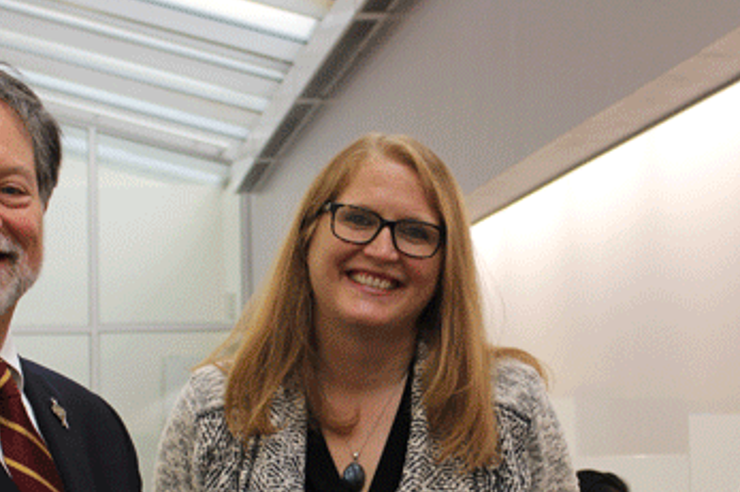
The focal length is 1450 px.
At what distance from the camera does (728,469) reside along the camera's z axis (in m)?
4.84

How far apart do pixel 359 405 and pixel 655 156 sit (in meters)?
4.24

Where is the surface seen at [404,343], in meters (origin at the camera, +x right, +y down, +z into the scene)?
(0.05, 0.15, 2.17)

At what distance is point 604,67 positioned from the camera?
202 inches

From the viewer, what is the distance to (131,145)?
13.5 metres

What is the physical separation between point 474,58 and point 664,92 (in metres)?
1.93

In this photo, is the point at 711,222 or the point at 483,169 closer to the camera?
the point at 711,222

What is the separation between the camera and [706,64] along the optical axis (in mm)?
4493

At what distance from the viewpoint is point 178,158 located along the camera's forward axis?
1367 centimetres

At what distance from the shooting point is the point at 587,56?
5296 mm

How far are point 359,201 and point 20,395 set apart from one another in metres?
0.61

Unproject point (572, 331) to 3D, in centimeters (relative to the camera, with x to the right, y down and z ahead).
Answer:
(104, 44, 740)

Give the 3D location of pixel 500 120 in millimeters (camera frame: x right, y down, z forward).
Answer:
(576, -552, 6429)

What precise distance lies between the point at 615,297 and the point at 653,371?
588mm

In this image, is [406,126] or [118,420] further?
[406,126]

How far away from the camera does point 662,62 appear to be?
4594 millimetres

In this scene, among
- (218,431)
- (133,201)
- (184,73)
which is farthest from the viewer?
(133,201)

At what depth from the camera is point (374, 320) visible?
2.07 meters

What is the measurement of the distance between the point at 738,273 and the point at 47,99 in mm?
8553

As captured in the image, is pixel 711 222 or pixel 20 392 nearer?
pixel 20 392

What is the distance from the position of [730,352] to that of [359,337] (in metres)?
3.59

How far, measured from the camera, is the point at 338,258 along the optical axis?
82.9 inches

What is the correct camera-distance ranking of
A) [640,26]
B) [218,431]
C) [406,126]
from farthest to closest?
1. [406,126]
2. [640,26]
3. [218,431]
